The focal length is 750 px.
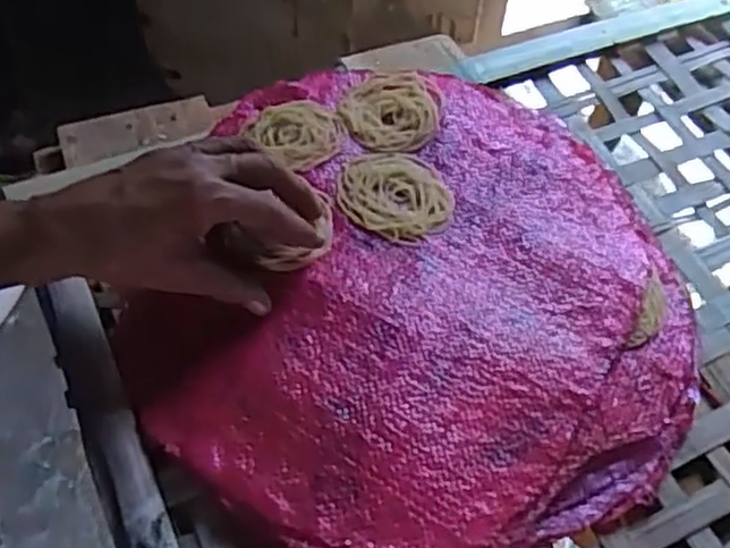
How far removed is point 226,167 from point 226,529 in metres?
0.198

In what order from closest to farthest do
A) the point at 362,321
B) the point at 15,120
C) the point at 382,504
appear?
the point at 382,504, the point at 362,321, the point at 15,120

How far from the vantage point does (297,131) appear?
0.522m

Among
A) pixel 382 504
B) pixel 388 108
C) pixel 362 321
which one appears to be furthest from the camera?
pixel 388 108

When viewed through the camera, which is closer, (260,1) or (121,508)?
(121,508)

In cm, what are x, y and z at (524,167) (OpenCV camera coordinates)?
(11.3, -7.5, 53.1)

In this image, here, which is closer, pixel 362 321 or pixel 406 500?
pixel 406 500

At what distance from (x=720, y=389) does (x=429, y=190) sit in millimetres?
229

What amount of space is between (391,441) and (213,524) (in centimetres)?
10.6

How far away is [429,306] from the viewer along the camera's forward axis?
0.459m

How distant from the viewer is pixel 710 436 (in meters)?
0.451

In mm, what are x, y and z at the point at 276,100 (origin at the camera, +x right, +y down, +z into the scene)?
(-63, -122, 540)

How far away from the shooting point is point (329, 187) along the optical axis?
19.82 inches

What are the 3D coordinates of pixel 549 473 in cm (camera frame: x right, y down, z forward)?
(10.3, 11.2, 41.4)

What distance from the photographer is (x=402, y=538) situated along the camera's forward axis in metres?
0.388

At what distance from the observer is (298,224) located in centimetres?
44.3

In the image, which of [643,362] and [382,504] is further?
[643,362]

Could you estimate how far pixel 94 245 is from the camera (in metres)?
0.406

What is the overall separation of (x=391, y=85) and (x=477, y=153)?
81mm

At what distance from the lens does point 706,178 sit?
1.916ft

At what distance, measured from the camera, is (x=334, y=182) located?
1.660 ft

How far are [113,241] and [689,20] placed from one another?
0.522 metres

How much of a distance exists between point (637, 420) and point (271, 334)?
22.3cm
